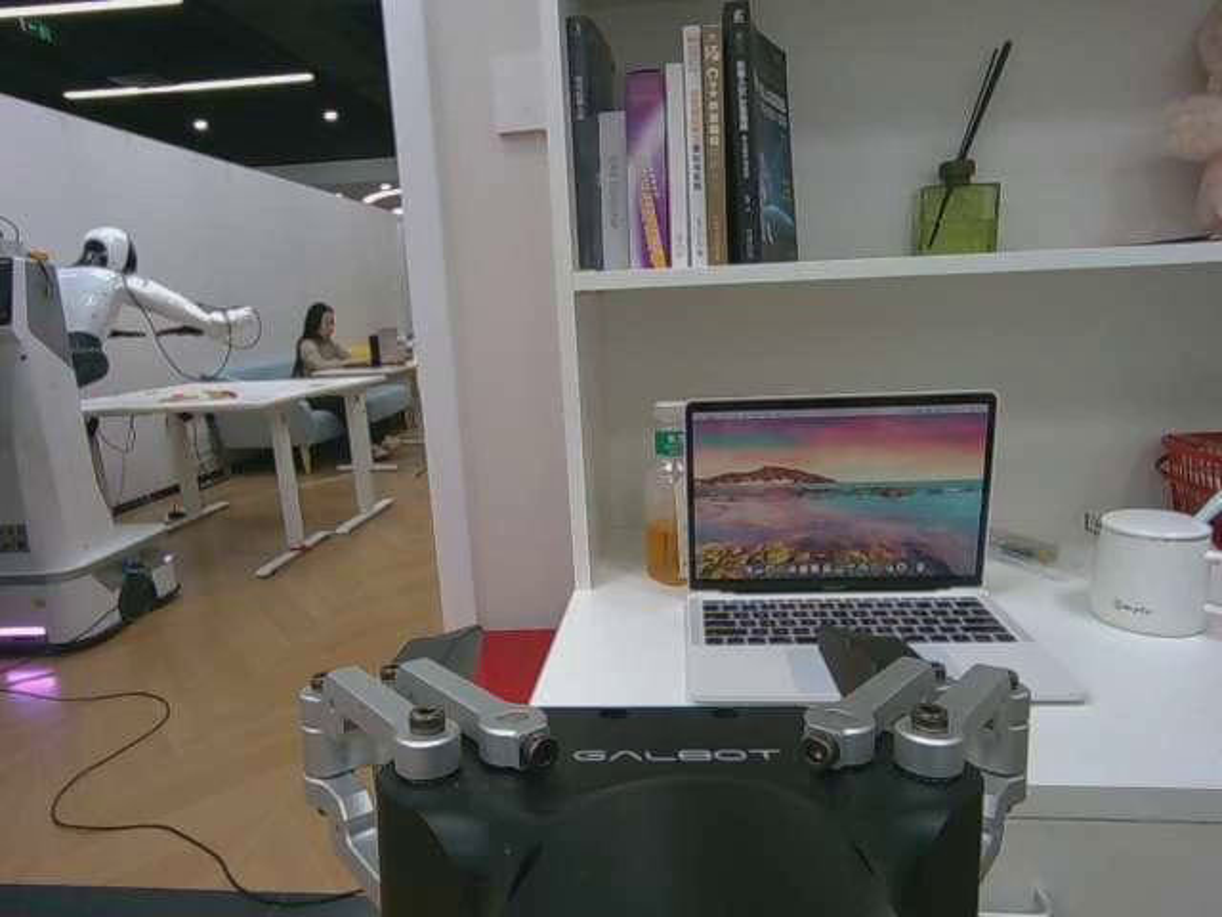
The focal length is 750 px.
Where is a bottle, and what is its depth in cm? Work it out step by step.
Position in the image: (969, 209)
Edge pixels: (917, 206), (999, 206)
Size in pixels = 999 - 917 = 82 px
Physical size ≈ 1.3 cm
Distance from the camera = focal length * physical size / size in pixels = 750 * 1.3 / 82 = 11.9 cm
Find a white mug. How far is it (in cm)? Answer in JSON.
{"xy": [1156, 554], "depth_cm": 9.4}
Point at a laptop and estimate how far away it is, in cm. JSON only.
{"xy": [837, 511], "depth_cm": 11.0}
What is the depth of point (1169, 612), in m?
0.094
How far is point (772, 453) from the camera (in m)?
0.109
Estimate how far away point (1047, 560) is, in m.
0.118
